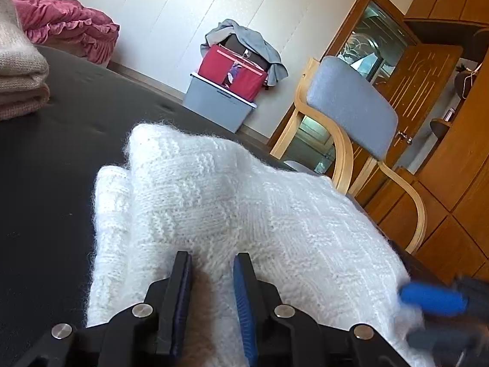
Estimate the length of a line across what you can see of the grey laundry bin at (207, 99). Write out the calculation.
True size: about 51.6 cm
Edge pixels: (188, 89), (245, 118)
Size in pixels = sqrt((245 - 188)^2 + (118 - 89)^2) = 64 px
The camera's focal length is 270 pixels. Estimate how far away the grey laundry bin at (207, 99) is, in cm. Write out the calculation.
Depth = focal length * true size / size in pixels = 270 * 51.6 / 64 = 217.7 cm
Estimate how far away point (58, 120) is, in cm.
23.4
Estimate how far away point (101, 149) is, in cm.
23.4
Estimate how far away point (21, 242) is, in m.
0.12
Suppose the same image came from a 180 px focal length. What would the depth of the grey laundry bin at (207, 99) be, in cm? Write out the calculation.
Depth = focal length * true size / size in pixels = 180 * 51.6 / 64 = 145.1 cm
